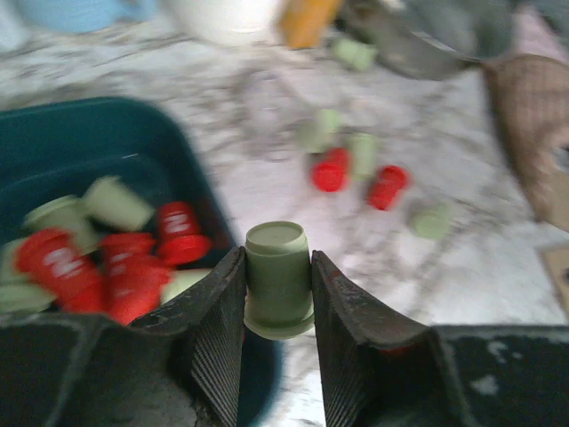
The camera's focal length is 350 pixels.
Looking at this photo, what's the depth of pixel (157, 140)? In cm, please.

28.0 cm

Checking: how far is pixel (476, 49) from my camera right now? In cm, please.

50.9 cm

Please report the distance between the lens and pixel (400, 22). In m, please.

0.397 m

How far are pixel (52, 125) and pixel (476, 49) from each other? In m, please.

0.551 m

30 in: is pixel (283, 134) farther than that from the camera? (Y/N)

N

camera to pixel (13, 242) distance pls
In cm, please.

22.7 cm

